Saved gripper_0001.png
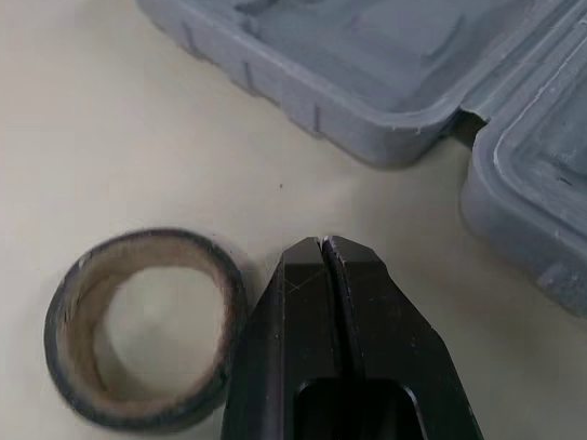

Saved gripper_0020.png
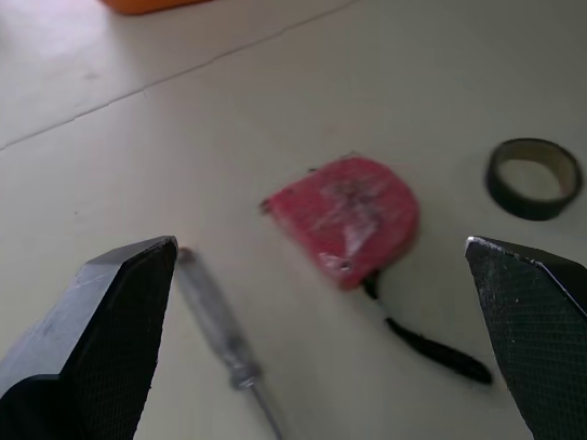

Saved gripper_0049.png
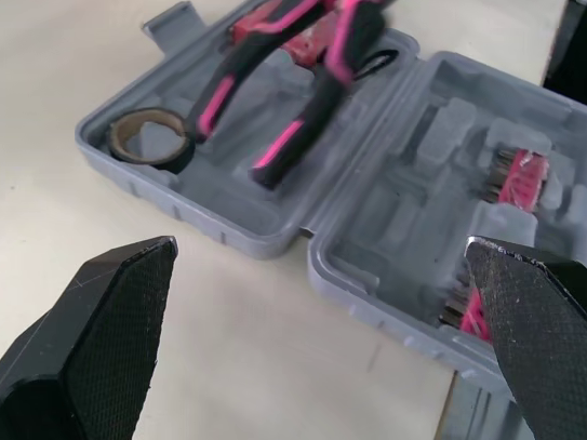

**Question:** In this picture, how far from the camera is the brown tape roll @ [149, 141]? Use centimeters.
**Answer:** Its depth is about 21.5 cm.

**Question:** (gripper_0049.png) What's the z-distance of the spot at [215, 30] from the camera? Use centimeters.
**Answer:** Looks like 26.8 cm.

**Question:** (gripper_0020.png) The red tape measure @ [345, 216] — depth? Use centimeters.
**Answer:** Roughly 18.9 cm.

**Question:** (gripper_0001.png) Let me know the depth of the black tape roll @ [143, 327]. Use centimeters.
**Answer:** I'd estimate 9.3 cm.

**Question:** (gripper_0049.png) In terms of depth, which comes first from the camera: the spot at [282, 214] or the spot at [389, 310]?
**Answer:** The spot at [389, 310] is closest.

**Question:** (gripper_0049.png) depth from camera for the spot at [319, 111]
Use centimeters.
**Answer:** Estimated at 18.0 cm.

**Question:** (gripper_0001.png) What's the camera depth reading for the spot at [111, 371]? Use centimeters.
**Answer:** Estimated at 8.9 cm.

